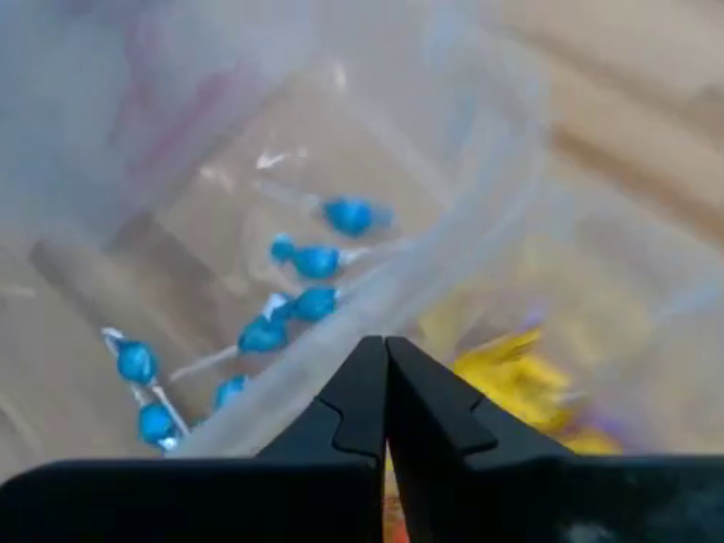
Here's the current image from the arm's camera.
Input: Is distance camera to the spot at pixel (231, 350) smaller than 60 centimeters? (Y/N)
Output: Y
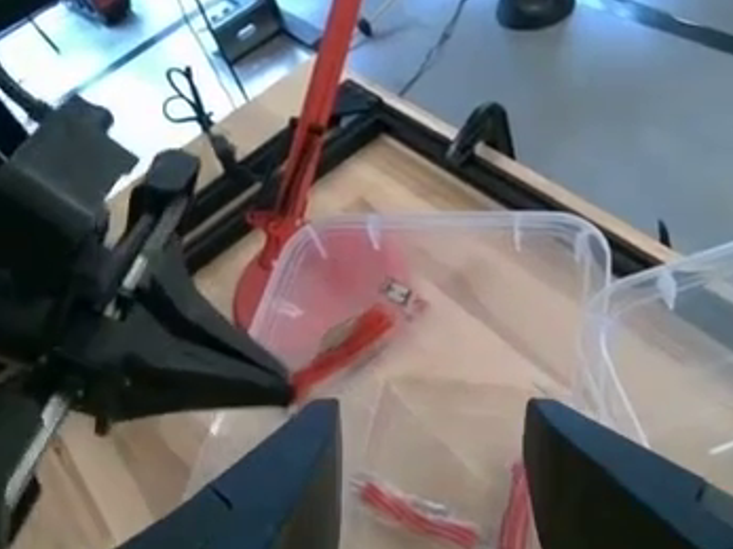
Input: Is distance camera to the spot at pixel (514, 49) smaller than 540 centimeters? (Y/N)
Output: Y
